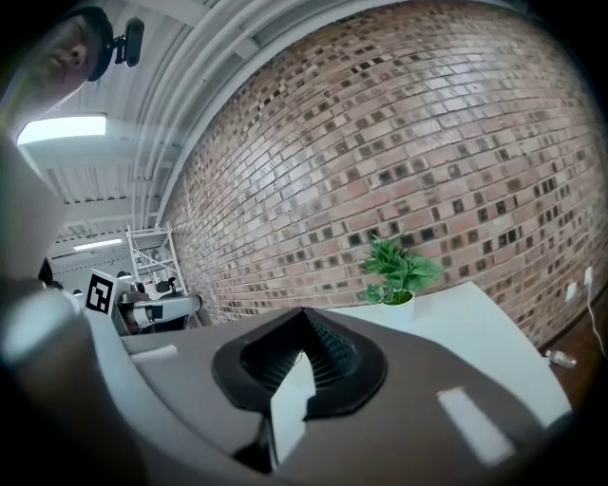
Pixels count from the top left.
(1) What's the z-distance of pixel [183, 170] from the camera in mm?
Solution: roughly 1227 millimetres
(2) What's the depth to pixel [182, 254] in mm?
Solution: roughly 1503 millimetres
(3) So which is further, pixel [260, 128] or pixel [346, 214]?
Solution: pixel [260, 128]
(4) How far does the camera sit from pixel [275, 233] in mm?
Solution: roughly 721 millimetres
(5) How far into the scene is pixel [281, 148], counting from the camera in mm?
Solution: roughly 635 millimetres
(6) Please tell me the depth of pixel [331, 138] as seen from the camera. Use mm.
Solution: roughly 520 millimetres
